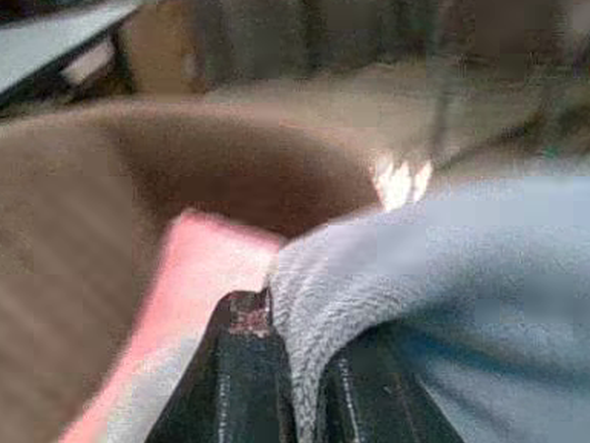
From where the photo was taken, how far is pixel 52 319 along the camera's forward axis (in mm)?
568

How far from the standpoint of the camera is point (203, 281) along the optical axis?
1.902 ft

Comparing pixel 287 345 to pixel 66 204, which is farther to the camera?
pixel 66 204

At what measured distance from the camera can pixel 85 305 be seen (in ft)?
1.974

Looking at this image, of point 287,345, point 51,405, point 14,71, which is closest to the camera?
point 287,345

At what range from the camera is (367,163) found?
2.561 ft

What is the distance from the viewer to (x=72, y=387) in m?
0.553

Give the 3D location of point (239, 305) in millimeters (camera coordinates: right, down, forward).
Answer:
(-7, 11, 83)

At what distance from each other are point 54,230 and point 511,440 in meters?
0.582

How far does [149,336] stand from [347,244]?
468mm

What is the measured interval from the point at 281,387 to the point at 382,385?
0.011 m

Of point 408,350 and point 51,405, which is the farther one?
point 51,405

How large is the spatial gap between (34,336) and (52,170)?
18.1cm

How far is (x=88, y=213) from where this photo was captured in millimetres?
645

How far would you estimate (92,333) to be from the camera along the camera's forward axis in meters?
0.594

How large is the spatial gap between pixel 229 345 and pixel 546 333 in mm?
48

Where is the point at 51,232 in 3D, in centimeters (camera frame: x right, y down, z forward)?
(-24.2, 1.1, 60.4)

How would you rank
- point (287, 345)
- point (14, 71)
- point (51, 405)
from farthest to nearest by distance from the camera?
point (14, 71) > point (51, 405) > point (287, 345)

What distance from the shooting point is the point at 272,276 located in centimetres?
9.5

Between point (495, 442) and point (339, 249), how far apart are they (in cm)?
3.6

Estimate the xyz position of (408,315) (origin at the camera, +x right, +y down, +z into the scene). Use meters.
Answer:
(0.014, 0.012, 0.080)

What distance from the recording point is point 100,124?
0.691 metres
